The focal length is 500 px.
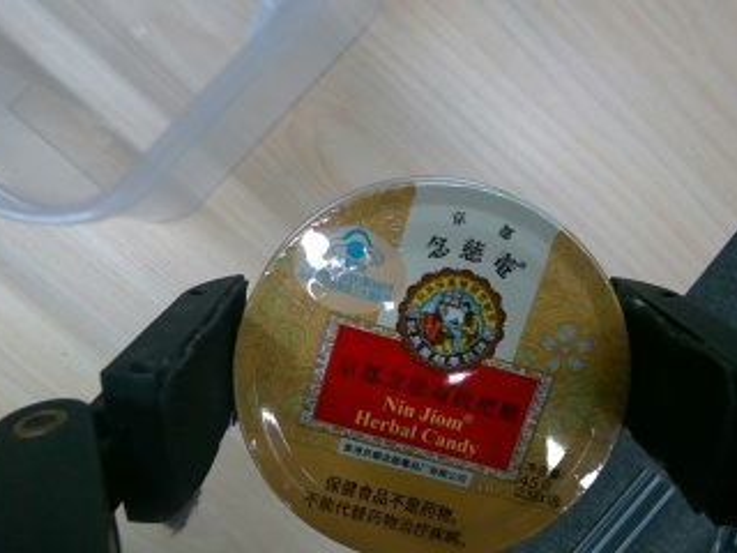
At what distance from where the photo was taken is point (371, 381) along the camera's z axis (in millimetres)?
82

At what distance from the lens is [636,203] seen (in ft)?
0.884

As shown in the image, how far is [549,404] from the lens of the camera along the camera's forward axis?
82mm

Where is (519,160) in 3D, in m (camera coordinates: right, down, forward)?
(0.080, -0.061, 0.261)

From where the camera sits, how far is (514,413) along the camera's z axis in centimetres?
8.3

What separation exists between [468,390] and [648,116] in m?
0.253

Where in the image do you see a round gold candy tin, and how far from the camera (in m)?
(431, 365), 0.082 m

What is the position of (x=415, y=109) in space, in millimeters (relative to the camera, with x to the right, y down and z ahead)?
(24, -85, 254)

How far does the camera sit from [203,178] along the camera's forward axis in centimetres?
24.6

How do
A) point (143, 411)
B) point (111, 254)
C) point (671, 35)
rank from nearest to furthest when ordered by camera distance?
1. point (143, 411)
2. point (111, 254)
3. point (671, 35)

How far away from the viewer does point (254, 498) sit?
0.840 feet

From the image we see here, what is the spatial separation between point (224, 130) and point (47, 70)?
3.32 inches

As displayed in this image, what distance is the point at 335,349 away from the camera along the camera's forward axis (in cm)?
8.2

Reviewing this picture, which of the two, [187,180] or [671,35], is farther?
[671,35]

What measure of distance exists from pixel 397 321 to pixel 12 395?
0.242m

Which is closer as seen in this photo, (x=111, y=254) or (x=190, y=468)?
(x=190, y=468)

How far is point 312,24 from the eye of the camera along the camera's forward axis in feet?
0.811
